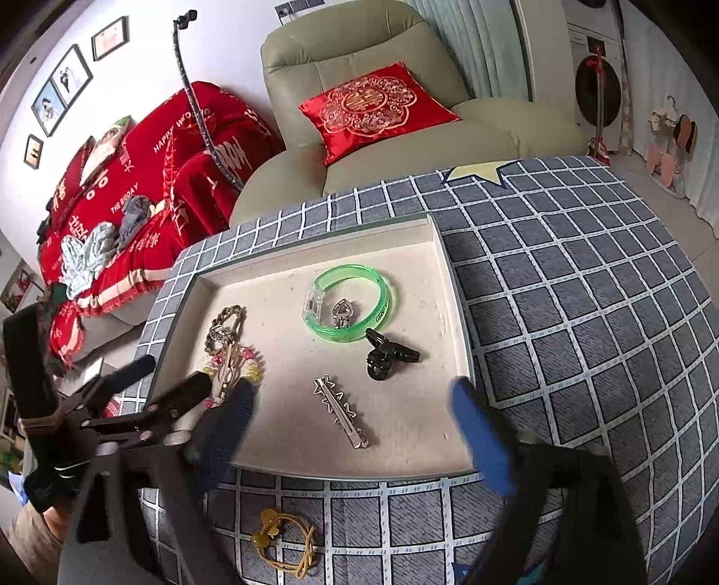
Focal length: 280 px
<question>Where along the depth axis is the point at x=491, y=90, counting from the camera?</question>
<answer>roughly 72.8 centimeters</answer>
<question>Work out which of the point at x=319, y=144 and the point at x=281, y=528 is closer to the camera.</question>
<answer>the point at x=281, y=528</answer>
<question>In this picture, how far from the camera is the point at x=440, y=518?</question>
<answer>roughly 12.6 centimeters</answer>
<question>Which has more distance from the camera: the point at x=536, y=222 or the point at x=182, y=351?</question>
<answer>the point at x=182, y=351</answer>
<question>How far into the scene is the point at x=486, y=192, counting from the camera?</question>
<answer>roughly 27.9 centimeters</answer>
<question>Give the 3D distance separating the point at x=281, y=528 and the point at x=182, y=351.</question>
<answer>roughly 21.8 centimeters</answer>
